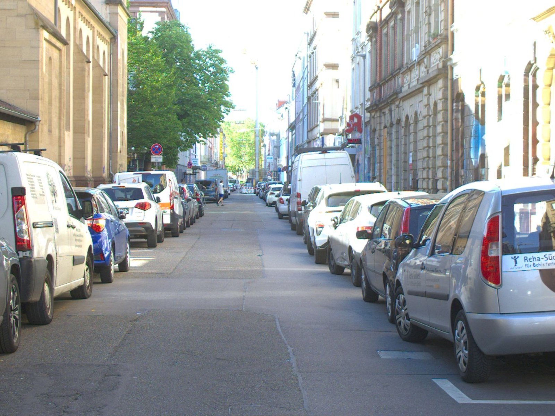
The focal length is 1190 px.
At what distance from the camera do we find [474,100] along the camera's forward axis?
31.6m

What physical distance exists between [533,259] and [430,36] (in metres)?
30.8

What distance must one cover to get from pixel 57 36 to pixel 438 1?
12138mm

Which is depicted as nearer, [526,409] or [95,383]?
[526,409]

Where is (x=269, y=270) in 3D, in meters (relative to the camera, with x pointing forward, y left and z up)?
(22.28, 0.14, -1.17)

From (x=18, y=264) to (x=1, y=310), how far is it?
0.98m

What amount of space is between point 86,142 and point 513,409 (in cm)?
4031

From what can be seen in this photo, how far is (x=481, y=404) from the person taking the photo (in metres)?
8.97

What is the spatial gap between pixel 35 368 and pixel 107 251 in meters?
7.90

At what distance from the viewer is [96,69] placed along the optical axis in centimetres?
4774

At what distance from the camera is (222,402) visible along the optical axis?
8729 millimetres

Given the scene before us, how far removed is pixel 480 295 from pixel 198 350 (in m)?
3.34

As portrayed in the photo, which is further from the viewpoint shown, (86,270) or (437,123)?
(437,123)

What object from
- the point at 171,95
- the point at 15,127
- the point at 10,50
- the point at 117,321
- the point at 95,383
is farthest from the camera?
the point at 171,95

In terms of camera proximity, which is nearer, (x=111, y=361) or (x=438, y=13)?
(x=111, y=361)

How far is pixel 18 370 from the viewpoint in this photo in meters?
10.1

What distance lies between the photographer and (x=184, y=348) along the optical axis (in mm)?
11483

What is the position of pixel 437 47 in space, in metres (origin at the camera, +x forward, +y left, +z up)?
(35.01, -4.71, 4.69)

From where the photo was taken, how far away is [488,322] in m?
9.15

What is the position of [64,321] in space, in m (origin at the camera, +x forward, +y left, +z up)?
(13.66, 2.45, -1.30)

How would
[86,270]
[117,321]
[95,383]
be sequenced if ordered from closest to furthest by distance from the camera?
[95,383] < [117,321] < [86,270]

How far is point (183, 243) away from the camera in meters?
32.0

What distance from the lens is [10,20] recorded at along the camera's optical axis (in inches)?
1451
